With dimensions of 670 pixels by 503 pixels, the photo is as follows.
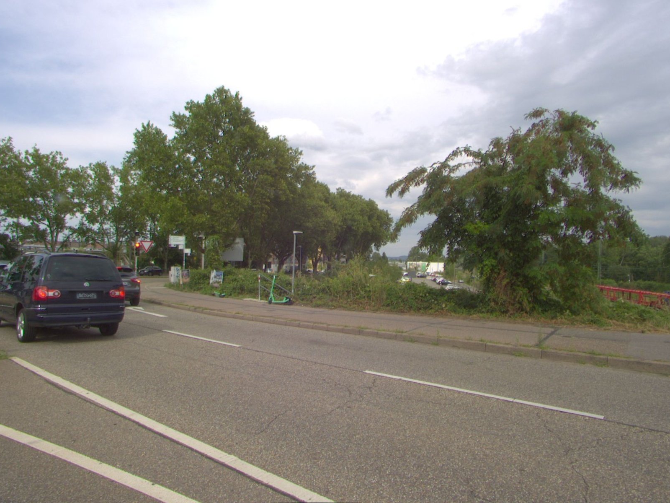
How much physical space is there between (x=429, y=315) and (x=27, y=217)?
4919cm

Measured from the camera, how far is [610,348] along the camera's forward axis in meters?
7.82

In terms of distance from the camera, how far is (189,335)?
9061mm

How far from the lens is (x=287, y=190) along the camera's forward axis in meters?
47.2

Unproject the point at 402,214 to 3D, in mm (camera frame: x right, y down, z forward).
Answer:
(2052, -1081, 12783)

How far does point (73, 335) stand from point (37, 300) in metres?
1.56

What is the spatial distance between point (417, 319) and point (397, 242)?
7.96 ft

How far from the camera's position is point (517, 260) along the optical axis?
1197cm

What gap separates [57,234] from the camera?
53.0 m

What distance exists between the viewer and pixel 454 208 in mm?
13051

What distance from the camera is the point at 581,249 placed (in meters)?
11.1

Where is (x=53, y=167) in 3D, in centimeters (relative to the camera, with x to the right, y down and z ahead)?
(-3542, -1013, 5012)

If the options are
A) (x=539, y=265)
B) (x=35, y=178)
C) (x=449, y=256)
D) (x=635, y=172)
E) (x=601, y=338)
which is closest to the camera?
(x=601, y=338)

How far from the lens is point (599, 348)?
7817 mm

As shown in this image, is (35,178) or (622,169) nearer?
(622,169)

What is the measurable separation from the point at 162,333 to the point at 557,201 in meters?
11.4

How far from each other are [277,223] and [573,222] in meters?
45.8

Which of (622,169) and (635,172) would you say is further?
(635,172)

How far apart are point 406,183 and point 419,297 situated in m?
3.99

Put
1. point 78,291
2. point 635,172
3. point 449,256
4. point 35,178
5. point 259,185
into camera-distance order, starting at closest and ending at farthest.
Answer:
point 78,291 → point 635,172 → point 449,256 → point 259,185 → point 35,178

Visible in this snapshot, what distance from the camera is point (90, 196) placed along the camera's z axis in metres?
55.5

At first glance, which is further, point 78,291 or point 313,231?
point 313,231

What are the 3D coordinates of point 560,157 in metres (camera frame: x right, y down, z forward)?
(4.97, -1.98, 9.40)
